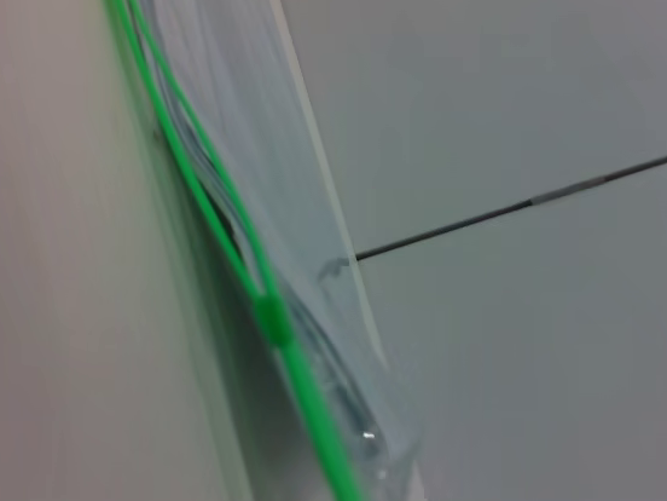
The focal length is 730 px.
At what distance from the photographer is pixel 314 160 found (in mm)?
452

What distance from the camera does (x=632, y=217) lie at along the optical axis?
0.432m

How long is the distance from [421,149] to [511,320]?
0.120 metres

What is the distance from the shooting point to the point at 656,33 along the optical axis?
0.443 meters

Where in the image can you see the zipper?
(273, 320)

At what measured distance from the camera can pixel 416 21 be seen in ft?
1.550

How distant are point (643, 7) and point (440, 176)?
0.160 metres

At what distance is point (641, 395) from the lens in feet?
1.380

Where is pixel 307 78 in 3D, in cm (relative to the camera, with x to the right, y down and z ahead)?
(-1.7, -11.3, 48.2)

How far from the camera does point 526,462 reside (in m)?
0.428

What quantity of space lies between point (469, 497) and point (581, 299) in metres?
0.135

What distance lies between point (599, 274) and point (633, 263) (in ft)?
0.066

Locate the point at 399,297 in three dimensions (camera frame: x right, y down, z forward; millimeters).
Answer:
(41, 29, 454)

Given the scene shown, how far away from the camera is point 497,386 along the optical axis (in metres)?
0.437

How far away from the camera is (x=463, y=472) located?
0.435m
